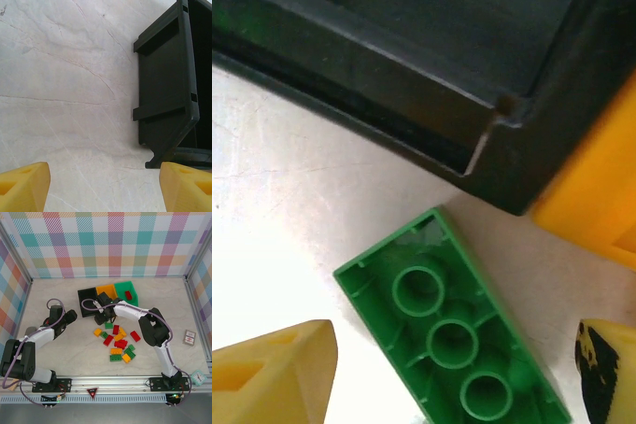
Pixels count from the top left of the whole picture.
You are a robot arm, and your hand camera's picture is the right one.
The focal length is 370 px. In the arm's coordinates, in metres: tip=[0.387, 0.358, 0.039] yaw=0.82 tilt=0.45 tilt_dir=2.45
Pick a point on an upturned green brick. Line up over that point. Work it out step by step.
Upturned green brick: pixel (452, 335)
Where the gripper would land: (455, 339)
Offset right in the image ~ -0.001 m
Offset up in the image ~ -0.001 m
Image right, in the arm's axes = (cos(yaw), sin(yaw)) = (cos(0.82), sin(0.82)) = (0.682, 0.731)
Image up, in the arm's axes = (-sin(yaw), cos(yaw)) = (-0.731, 0.682)
Move = offset right * image right + offset up * image up = -0.001 * (0.682, 0.731) + (-0.001) * (-0.731, 0.682) = (0.000, -0.001) m
Goal = tip + move = (0.387, 0.358) + (0.000, -0.001) = (0.387, 0.357) m
Distance to move = sqrt(0.000**2 + (-0.001)**2) = 0.001 m
Already lined up (within 0.02 m)? 0.001 < 0.02, so yes
